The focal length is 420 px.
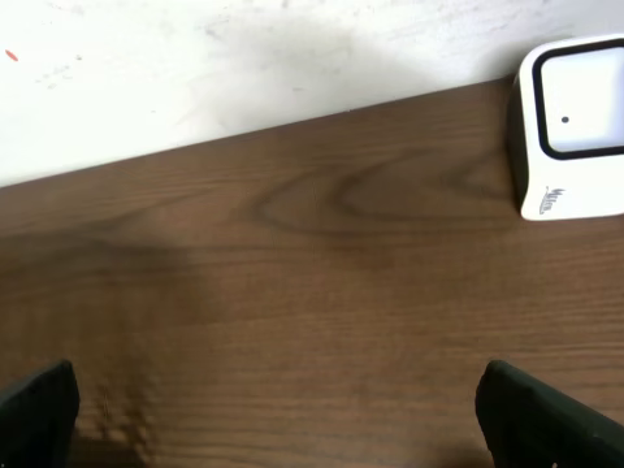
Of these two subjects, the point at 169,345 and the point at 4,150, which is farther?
the point at 4,150

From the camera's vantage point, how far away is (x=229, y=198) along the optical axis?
447 mm

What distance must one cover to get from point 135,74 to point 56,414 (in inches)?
14.61

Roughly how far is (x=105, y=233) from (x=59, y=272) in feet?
0.23

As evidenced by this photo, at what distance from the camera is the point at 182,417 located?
36.9 cm

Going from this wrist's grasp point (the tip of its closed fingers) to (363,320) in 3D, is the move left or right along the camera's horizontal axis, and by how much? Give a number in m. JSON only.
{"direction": "right", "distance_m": 0.054}

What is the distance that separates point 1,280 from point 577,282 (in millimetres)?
589

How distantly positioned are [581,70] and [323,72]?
0.21 meters

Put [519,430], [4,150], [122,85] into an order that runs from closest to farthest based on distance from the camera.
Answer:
1. [519,430]
2. [122,85]
3. [4,150]

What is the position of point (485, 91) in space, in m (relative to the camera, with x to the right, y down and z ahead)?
(0.172, -0.142, 0.437)

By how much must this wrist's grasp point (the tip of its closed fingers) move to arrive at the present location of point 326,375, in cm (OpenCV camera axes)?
(2.2, 8.6, 26.7)

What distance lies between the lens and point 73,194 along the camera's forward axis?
0.49m

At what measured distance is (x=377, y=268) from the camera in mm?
388

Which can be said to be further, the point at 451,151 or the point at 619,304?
the point at 451,151

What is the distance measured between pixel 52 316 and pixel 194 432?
0.21 meters

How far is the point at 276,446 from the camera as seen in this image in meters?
0.35

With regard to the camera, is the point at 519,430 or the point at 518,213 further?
the point at 518,213

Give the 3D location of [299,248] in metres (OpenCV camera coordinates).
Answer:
(-0.013, 0.014, 0.410)

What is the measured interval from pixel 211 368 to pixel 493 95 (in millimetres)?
380

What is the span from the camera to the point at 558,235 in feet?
1.22

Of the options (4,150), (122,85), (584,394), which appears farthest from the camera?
(4,150)

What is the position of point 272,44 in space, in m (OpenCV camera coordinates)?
(-0.036, -0.168, 0.373)

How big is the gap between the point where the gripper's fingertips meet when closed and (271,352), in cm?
29.3

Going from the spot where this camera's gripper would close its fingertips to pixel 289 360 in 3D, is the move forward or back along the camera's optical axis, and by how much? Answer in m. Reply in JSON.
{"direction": "forward", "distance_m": 0.277}

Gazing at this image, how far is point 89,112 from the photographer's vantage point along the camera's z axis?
42.2cm

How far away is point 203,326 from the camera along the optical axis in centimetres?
39.8

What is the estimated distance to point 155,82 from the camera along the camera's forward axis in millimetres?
396
